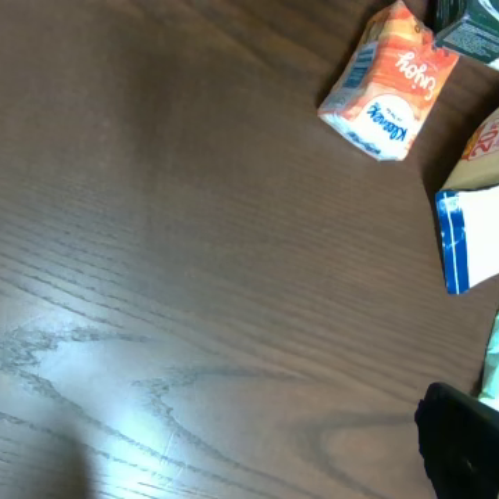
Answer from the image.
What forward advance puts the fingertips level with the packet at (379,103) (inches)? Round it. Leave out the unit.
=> 7
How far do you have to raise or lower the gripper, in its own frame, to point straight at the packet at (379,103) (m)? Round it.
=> up 0.04
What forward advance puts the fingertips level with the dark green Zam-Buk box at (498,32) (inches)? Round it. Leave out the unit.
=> 8
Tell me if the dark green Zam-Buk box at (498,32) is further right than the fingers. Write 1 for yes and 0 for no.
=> 1
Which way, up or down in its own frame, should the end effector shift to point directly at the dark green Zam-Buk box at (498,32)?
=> up
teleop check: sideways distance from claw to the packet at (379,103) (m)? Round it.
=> right 0.10
